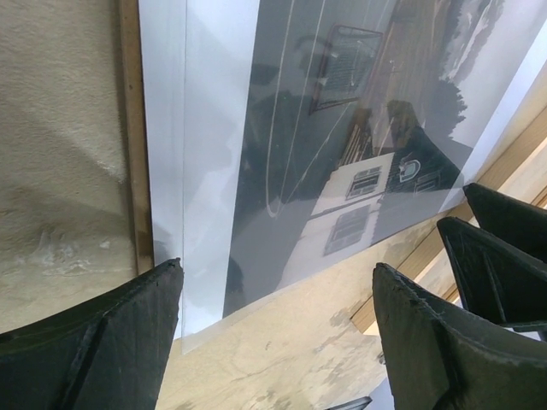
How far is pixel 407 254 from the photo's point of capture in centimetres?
36.8

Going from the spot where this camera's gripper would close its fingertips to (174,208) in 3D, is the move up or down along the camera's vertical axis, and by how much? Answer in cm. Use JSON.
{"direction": "up", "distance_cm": 2.4}

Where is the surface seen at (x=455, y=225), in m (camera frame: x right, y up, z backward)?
(0.131, -0.014, -0.255)

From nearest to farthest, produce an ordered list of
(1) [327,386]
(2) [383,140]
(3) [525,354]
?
(3) [525,354]
(2) [383,140]
(1) [327,386]

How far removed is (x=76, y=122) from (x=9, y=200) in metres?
0.032

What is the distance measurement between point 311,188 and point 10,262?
0.130 m

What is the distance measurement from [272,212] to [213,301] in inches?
2.46

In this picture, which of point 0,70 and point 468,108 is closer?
point 0,70

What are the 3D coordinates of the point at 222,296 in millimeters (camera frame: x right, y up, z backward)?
(-29, -52, -211)

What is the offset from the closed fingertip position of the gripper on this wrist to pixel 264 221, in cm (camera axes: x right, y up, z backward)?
(-0.6, 1.7, -4.1)

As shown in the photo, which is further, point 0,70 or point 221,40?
point 221,40

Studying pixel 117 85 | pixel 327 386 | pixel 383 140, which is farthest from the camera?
pixel 327 386

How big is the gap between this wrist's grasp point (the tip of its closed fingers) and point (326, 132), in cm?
7.0

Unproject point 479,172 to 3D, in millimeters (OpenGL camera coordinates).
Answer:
(198, 32, -339)

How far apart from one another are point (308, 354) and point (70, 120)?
334 mm

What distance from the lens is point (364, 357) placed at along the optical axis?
1.792 ft

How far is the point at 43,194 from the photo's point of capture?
0.396 ft

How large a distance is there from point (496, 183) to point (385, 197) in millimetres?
178

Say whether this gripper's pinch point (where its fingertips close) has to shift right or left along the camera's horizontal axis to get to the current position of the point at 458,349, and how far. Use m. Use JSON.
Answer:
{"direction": "right", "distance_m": 0.034}

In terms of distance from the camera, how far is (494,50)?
8.55 inches

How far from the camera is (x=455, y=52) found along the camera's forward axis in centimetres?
19.4

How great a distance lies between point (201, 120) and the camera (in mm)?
133

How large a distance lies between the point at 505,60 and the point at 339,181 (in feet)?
0.473

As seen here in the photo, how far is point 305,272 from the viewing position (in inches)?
9.98

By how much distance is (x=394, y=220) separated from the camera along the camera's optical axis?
0.286 meters

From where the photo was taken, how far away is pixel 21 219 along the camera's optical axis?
0.122 meters

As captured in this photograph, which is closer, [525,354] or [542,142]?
[525,354]
